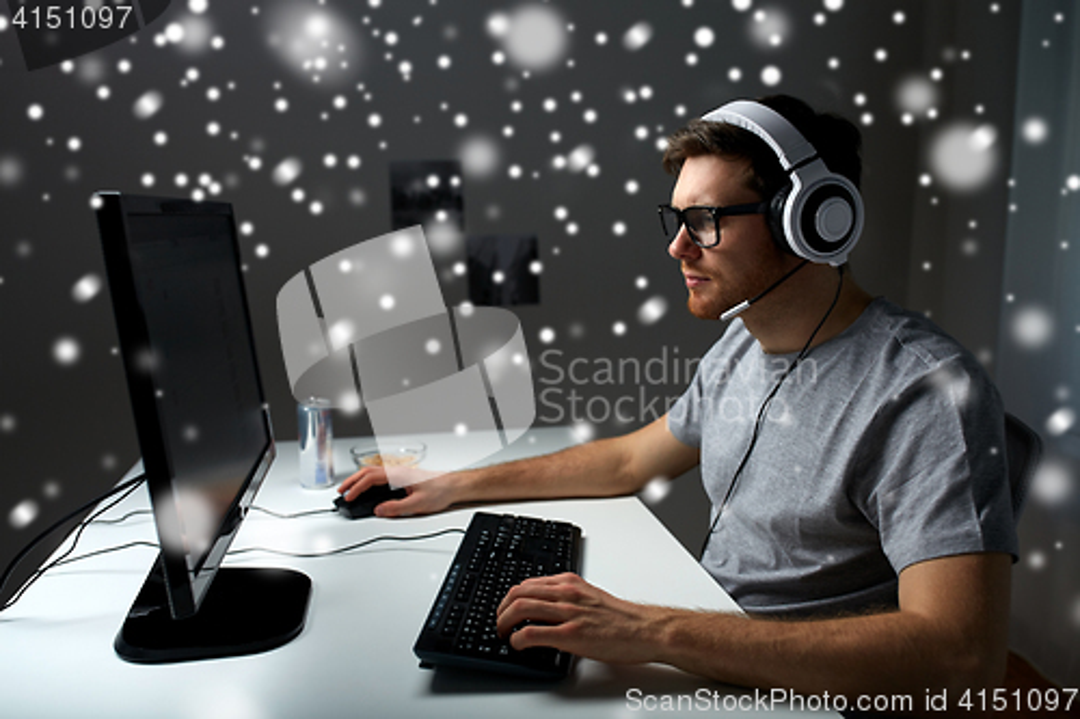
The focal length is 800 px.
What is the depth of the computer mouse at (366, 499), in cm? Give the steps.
Edges: (335, 510), (406, 490)
Real span ≈ 11.4 cm
Span in pixels = √((406 - 335)² + (510 - 490)²) = 74 px
Depth = focal length × real span / span in pixels = 800 × 11.4 / 74 = 123.2 cm
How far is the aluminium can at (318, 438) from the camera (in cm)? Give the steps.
Edges: (313, 397), (318, 489)
Real span ≈ 15.8 cm
Span in pixels = √((318 - 313)² + (489 - 397)²) = 92 px
Depth = focal length × real span / span in pixels = 800 × 15.8 / 92 = 137.4 cm
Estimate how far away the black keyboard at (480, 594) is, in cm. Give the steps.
Edges: (497, 513), (497, 674)
Real span ≈ 18.4 cm
Span in pixels = 674 - 513 = 161 px
Depth = focal length × real span / span in pixels = 800 × 18.4 / 161 = 91.4 cm
